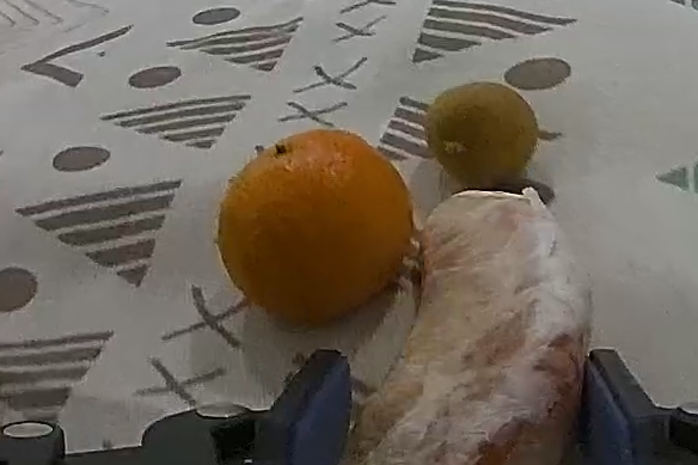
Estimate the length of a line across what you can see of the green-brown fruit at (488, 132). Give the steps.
Real size: about 2.7 cm
Edge pixels: (429, 148), (536, 121)
Size in pixels = sqrt((536 - 429)^2 + (148 - 121)^2) = 110 px
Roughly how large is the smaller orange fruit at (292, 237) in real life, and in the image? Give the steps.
Real size: about 4.3 cm
Edge pixels: (229, 273), (400, 176)
Size in pixels = sqrt((400 - 229)^2 + (273 - 176)^2) = 197 px
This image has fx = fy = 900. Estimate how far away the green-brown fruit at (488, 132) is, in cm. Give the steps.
Depth = focal length * real size / size in pixels = 900 * 2.7 / 110 = 22.1 cm
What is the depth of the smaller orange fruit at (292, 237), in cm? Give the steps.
Depth = focal length * real size / size in pixels = 900 * 4.3 / 197 = 19.6 cm
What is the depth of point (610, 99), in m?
0.242
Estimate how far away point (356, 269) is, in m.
0.184
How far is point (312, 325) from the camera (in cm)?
19.2
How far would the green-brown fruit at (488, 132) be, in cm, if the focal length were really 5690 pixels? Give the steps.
Depth = focal length * real size / size in pixels = 5690 * 2.7 / 110 = 139.7 cm
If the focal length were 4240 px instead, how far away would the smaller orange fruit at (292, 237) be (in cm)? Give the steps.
Depth = focal length * real size / size in pixels = 4240 * 4.3 / 197 = 92.5 cm
